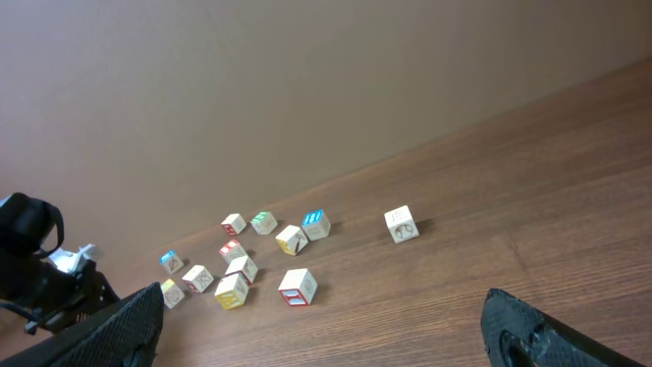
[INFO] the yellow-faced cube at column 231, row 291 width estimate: 4cm
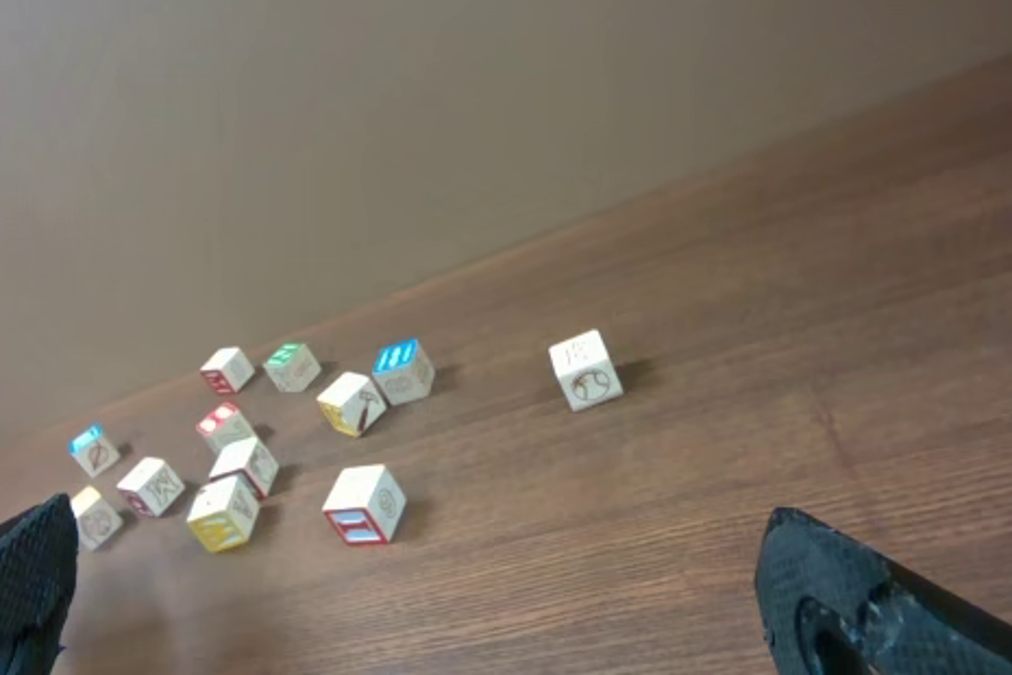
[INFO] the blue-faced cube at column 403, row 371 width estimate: 4cm
